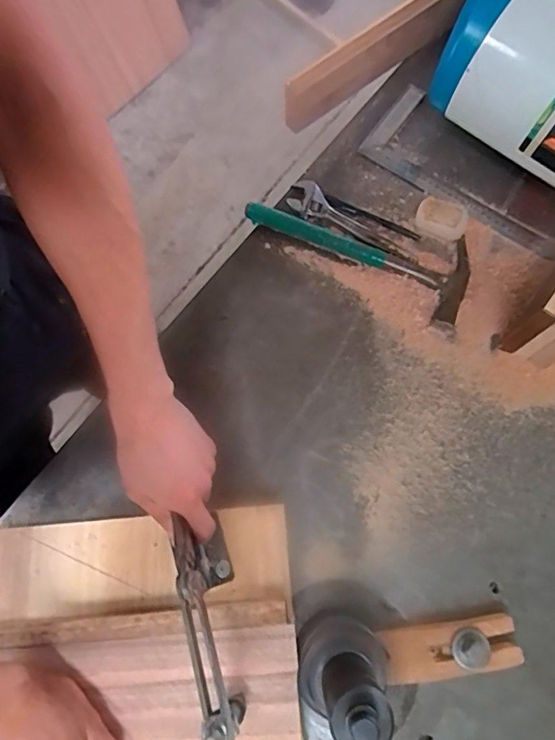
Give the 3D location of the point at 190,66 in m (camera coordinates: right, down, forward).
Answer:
(-0.328, -1.147, 1.877)

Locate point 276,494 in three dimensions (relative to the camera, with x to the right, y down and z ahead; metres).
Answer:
(-0.001, 0.140, 0.559)

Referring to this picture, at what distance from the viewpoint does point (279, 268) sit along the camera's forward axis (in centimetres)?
65.7

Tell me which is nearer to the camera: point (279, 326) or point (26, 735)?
point (26, 735)

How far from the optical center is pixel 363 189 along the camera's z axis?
0.688 m

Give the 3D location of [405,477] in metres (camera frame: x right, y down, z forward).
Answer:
(0.146, 0.122, 0.566)

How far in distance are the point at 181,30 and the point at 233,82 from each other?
0.792 feet

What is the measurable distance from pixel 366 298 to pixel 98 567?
0.438m

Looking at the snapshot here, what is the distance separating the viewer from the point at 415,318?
2.039 feet

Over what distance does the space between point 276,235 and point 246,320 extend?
13.0 centimetres

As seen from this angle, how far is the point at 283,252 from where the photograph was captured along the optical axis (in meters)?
0.660

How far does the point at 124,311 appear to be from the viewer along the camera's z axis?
369 millimetres

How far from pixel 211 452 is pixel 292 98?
0.500m

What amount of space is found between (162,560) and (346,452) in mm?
231

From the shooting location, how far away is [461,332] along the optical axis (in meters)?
0.613

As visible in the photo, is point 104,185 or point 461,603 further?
point 461,603

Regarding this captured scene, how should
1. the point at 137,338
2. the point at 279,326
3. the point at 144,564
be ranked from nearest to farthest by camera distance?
the point at 137,338 < the point at 144,564 < the point at 279,326

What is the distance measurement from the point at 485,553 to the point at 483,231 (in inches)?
15.81

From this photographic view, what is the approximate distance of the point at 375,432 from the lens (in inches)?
22.98

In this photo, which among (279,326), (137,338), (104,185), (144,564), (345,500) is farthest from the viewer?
(279,326)

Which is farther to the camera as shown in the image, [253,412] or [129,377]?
[253,412]

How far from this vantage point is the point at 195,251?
1.633 meters

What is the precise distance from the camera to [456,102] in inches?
24.68
